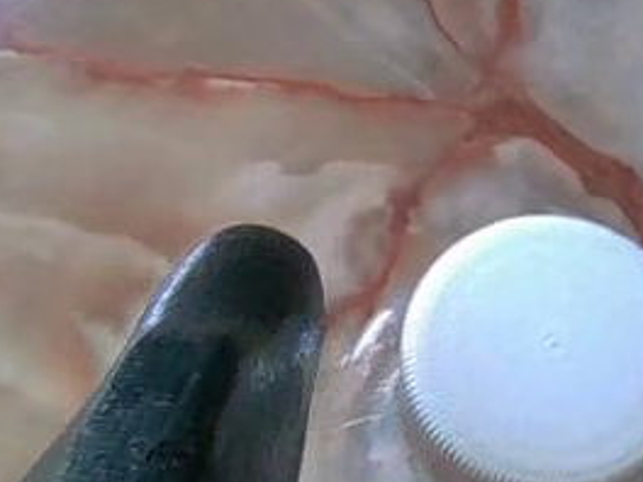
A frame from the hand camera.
For this image, determine the depth of the white cap seen at (549, 356). (in centimetres) 9.2
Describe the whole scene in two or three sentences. A round white cap with a ridged edge is on the right, and a dark, rounded gripper finger reaches in from the lower left. Behind them is a beige and grey marble-patterned surface with reddish-brown veins branching across it.
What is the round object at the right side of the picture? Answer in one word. Cap
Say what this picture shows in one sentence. A dark gripper finger is next to a white ridged cap, over a marble-patterned surface with reddish veins.
